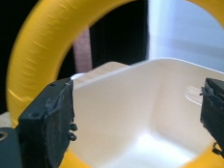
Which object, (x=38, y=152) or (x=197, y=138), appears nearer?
(x=38, y=152)

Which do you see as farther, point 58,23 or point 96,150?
point 96,150

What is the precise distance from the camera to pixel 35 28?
16.8cm

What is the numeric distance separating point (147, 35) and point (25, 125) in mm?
1697

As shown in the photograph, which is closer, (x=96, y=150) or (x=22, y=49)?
(x=22, y=49)

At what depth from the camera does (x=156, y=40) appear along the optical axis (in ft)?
5.500

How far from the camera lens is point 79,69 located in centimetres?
173.9

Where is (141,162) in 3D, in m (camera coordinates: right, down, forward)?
(0.051, 0.134, 0.358)

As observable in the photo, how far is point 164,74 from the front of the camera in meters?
0.366

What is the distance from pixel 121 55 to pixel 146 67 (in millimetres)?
1381

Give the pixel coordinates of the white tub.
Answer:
(142, 120)

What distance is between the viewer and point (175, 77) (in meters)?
0.366

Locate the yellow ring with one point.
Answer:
(142, 22)

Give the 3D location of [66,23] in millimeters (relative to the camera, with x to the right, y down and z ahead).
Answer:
(-36, -48, 168)

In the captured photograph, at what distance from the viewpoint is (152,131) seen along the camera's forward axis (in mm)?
399

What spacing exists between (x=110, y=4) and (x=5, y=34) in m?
1.148

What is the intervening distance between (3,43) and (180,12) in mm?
1179

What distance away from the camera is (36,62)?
17.4 cm

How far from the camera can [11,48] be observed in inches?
47.08
